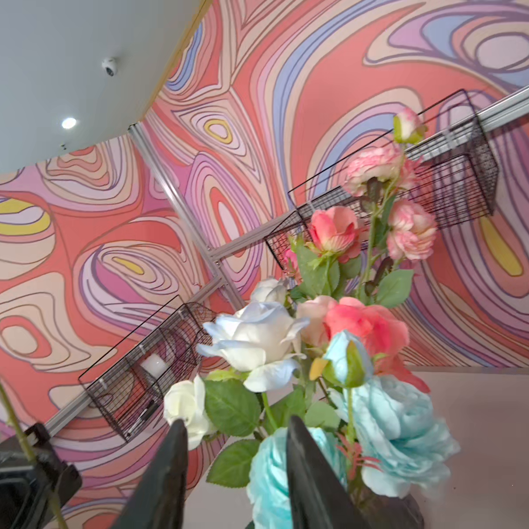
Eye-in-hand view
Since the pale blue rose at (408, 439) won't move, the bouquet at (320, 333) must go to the right in the image to meet it.
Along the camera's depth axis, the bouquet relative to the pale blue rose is farther.
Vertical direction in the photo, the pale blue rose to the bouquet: up.
